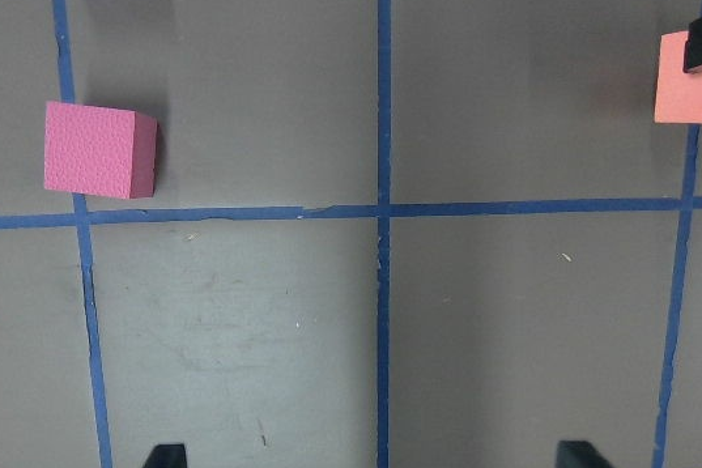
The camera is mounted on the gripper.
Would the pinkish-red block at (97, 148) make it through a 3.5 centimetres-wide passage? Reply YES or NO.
NO

